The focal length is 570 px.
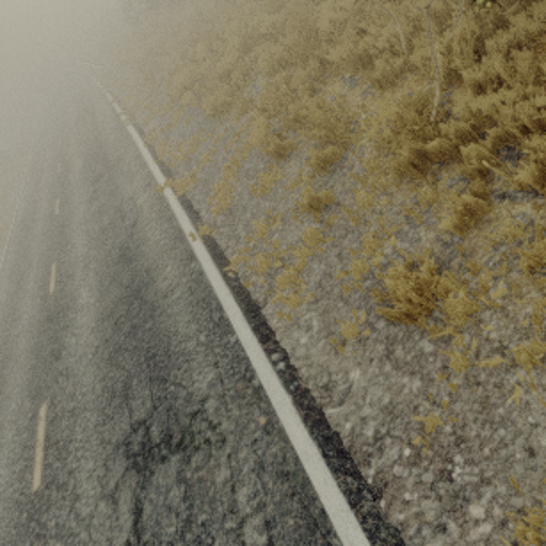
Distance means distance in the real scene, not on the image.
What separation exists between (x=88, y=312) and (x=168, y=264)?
2.35 m

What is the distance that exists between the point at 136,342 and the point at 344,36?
557 centimetres

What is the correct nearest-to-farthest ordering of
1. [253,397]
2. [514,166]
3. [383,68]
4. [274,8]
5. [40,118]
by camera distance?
1. [514,166]
2. [253,397]
3. [383,68]
4. [274,8]
5. [40,118]

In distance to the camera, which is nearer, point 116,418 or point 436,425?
point 436,425

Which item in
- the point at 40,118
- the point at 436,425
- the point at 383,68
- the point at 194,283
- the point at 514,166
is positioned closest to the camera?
the point at 436,425

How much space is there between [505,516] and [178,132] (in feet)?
38.8

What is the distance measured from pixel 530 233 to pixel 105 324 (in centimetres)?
708

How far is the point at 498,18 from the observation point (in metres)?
6.11

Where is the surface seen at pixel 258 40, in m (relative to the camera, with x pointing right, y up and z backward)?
(-0.33, 5.37, -12.29)

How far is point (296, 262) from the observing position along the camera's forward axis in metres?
6.83

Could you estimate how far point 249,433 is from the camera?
18.4ft

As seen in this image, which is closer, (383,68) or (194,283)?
(383,68)

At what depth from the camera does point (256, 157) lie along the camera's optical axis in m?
9.33

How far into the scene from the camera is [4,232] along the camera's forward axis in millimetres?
27075

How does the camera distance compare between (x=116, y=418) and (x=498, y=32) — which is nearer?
(x=498, y=32)

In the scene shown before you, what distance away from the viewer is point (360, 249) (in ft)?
19.8

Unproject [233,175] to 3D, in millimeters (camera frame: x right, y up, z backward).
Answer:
(-679, 1722, -9603)

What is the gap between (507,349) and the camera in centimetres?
424

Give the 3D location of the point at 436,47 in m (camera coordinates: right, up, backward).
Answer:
(1.83, 2.54, -6.04)

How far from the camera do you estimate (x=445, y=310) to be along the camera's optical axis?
4.75 m

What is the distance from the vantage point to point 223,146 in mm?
10570

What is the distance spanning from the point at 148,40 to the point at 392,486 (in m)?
24.3
